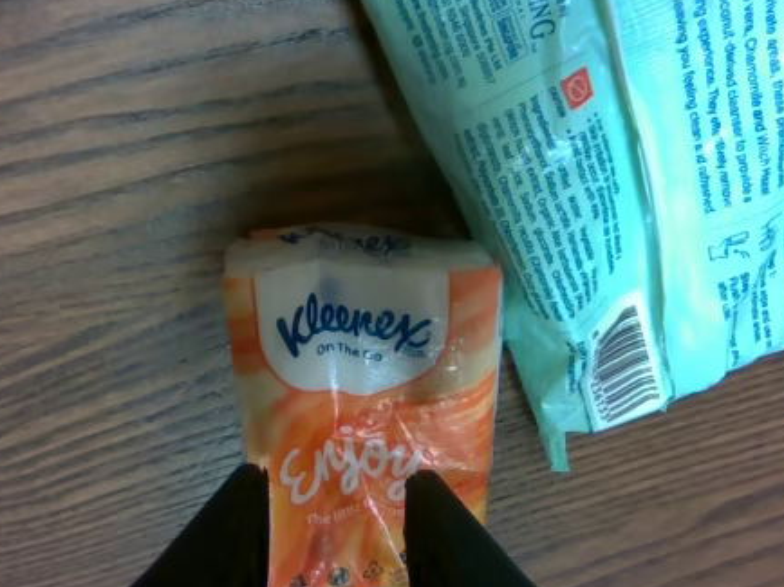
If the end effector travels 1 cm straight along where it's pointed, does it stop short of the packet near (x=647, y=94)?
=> Yes
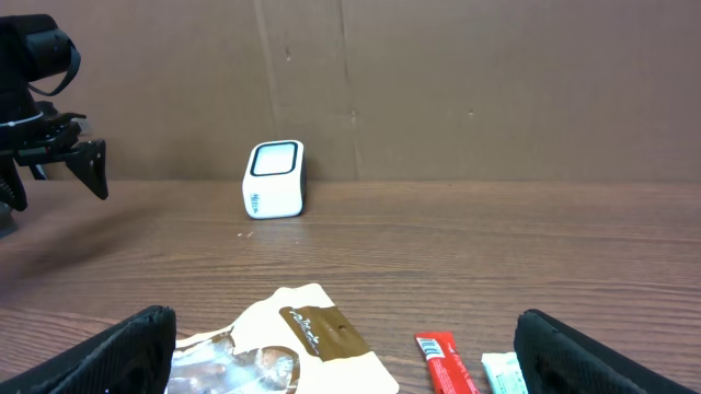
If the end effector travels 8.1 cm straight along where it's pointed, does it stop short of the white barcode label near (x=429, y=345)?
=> Yes
